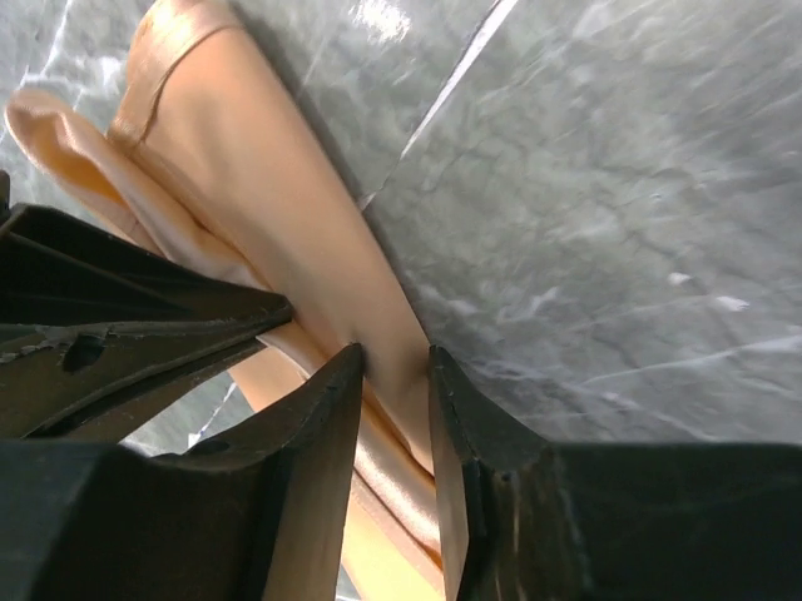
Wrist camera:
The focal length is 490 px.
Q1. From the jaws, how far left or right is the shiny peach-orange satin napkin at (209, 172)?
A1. 5.7 cm to the left, roughly.

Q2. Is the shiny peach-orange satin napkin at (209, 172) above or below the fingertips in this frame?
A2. In the frame, the shiny peach-orange satin napkin at (209, 172) is above the fingertips.

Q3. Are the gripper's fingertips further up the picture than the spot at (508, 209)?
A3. No.

